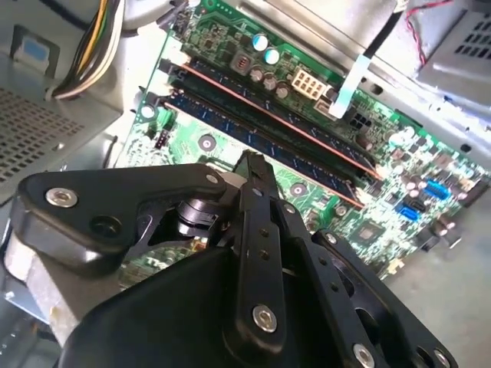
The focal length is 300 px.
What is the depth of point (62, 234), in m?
0.062
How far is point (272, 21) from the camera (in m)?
0.181
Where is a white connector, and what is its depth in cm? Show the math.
Pixel: (308, 84)
Opposite edges: (294, 76), (322, 94)
Size in the image = sqrt((322 - 294)^2 + (94 - 76)^2) = 33 px
Real size: about 2.0 cm
Depth = focal length * real size / size in the image = 300 * 2.0 / 33 = 18.2 cm
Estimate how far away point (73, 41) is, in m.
0.185
